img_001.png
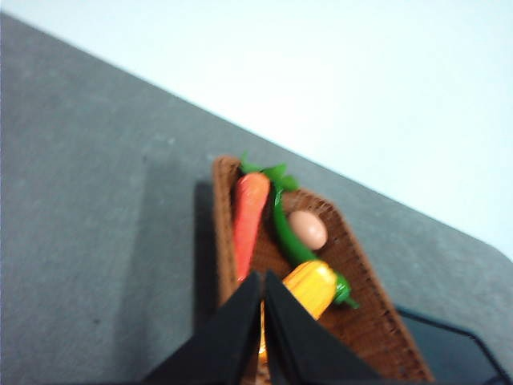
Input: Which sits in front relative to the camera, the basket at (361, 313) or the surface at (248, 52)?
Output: the basket at (361, 313)
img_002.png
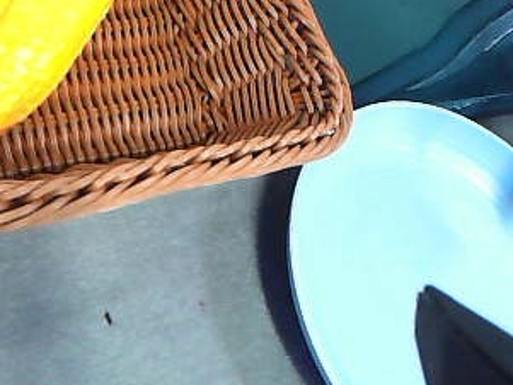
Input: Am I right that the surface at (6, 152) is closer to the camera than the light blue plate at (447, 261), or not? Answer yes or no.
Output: yes
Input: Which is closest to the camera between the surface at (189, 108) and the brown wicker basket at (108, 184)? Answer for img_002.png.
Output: the brown wicker basket at (108, 184)
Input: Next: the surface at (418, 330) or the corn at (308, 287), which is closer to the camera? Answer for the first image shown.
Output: the corn at (308, 287)
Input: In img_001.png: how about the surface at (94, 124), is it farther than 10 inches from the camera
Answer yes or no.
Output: yes
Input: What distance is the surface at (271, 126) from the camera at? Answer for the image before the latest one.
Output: 31.1 inches
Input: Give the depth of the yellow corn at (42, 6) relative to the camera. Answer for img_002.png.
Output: 11.5 inches
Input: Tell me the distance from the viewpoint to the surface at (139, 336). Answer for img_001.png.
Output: 10.9 inches
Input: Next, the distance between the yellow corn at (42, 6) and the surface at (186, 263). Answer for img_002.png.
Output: 5.0 inches
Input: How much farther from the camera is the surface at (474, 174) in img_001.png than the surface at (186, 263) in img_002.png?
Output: 23.6 inches
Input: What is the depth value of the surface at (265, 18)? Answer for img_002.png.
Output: 14.1 inches
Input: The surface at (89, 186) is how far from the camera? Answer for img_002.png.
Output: 10.2 inches
